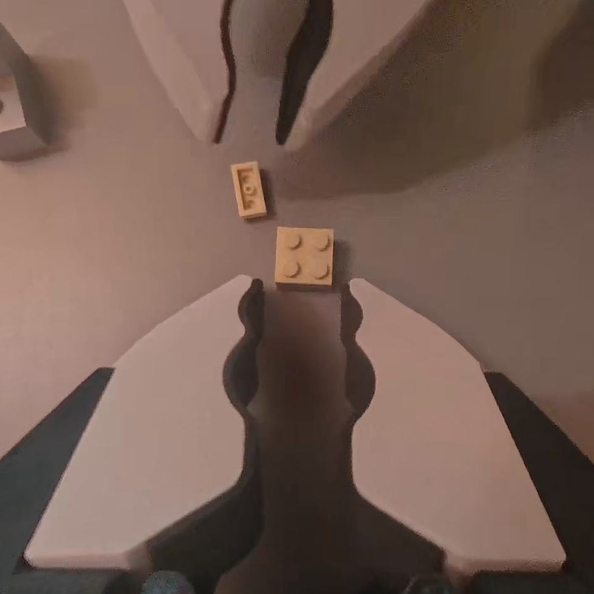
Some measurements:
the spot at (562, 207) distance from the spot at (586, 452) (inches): 3
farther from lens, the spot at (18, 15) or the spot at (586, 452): spot at (18, 15)
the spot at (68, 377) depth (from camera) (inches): 6
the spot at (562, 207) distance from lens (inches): 6
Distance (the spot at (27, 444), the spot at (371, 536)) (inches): 2
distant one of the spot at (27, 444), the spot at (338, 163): spot at (338, 163)
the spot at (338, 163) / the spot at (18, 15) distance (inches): 4
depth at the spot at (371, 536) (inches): 3
